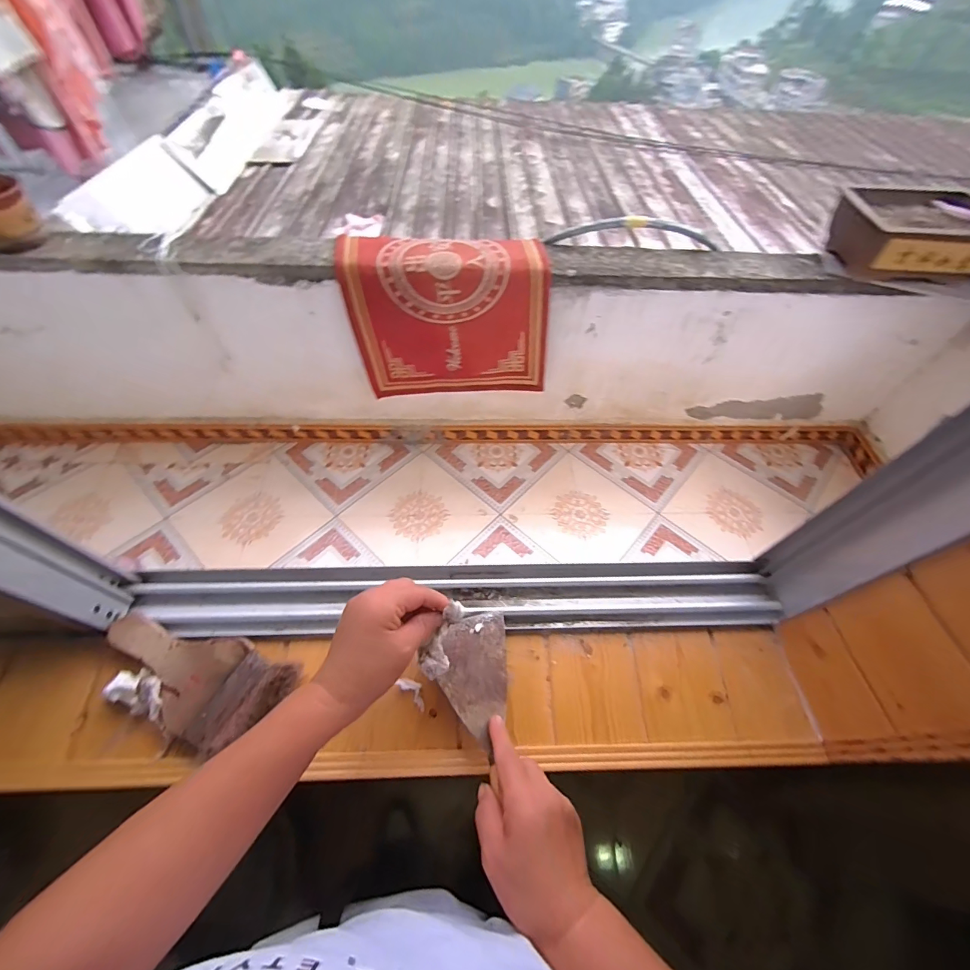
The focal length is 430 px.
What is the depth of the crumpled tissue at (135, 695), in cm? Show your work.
Opposite edges: (101, 695), (161, 695)
Actual size: about 5.8 cm
Size in the image = 161 - 101 = 60 px
Depth = focal length * actual size / size in the image = 430 * 5.8 / 60 = 41.6 cm
